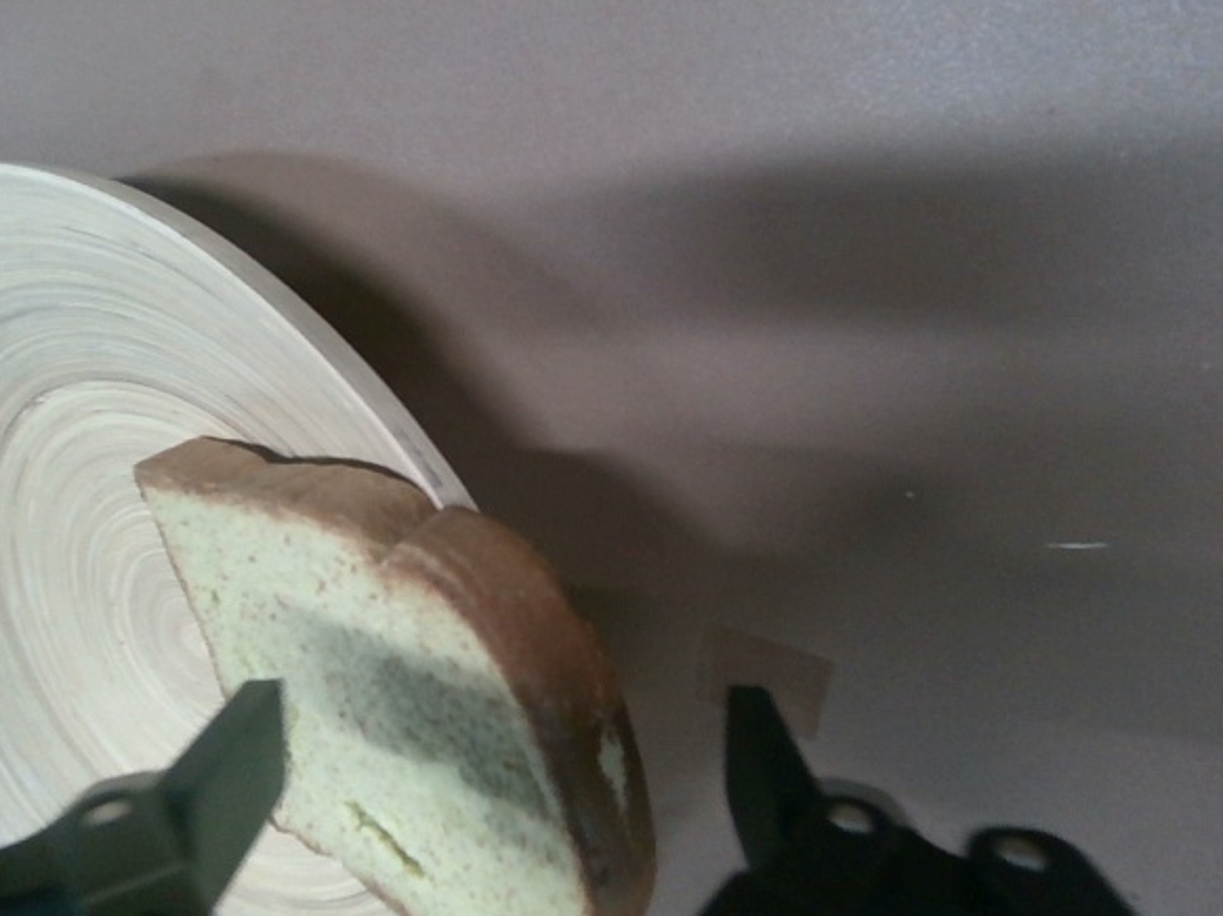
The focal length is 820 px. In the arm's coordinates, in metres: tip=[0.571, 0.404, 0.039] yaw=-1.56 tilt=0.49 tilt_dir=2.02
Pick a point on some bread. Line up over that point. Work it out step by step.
Bread: pixel (461, 746)
Spot straight below the gripper: (512, 711)
Error right in the picture ~ 0.000 m
Error up in the picture ~ 0.006 m (measured in the arm's xy plane; from this camera angle, the point appears below the landing spot)
Picture right, in the arm's axes = (cos(yaw), sin(yaw)) = (cos(-1.56), sin(-1.56)) = (0.011, -1.000)
Picture up, in the arm's axes = (-sin(yaw), cos(yaw)) = (1.000, 0.011)
Move = error right * picture right + error up * picture up = 0.000 * (0.011, -1.000) + 0.006 * (1.000, 0.011) = (0.006, 0.000) m
New position = tip + move = (0.571, 0.404) + (0.006, 0.000) = (0.577, 0.404) m
Distance to move = sqrt(0.006**2 + 0.000**2) = 0.006 m
Lined up already (within 0.02 m)? 0.006 < 0.02, so yes
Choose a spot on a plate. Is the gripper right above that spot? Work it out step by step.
Plate: pixel (78, 328)
Spot straight below the gripper: (512, 711)
Error right in the picture ~ -0.138 m
Error up in the picture ~ 0.064 m
Picture right, in the arm's axes = (cos(yaw), sin(yaw)) = (cos(-1.56), sin(-1.56)) = (0.011, -1.000)
Picture up, in the arm's axes = (-sin(yaw), cos(yaw)) = (1.000, 0.011)
Move = error right * picture right + error up * picture up = -0.138 * (0.011, -1.000) + 0.064 * (1.000, 0.011) = (0.062, 0.139) m
New position = tip + move = (0.571, 0.404) + (0.062, 0.139) = (0.633, 0.543) m
Distance to move = sqrt(0.062**2 + 0.139**2) = 0.152 m
Lined up (within 0.02 m)? 0.152 >= 0.02, so no
